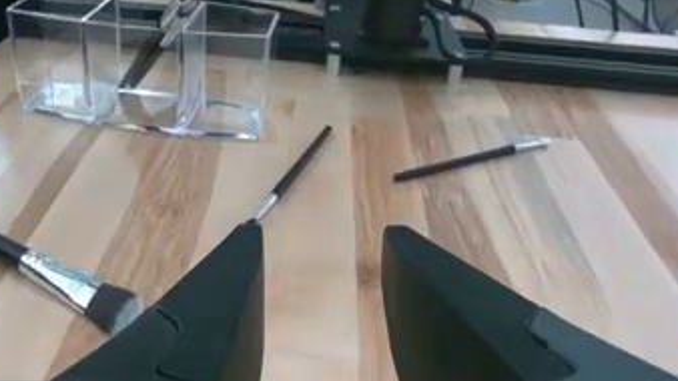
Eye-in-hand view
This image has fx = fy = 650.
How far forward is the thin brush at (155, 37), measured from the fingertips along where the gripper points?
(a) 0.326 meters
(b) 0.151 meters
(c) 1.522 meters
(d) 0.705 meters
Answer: a
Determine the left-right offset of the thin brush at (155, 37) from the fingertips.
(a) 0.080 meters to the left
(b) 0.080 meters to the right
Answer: a
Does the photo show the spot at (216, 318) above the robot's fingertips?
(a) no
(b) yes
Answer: a
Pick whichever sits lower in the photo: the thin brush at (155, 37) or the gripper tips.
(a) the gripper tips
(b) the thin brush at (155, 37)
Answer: a
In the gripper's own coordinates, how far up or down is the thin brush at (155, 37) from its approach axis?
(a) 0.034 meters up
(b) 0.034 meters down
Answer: b
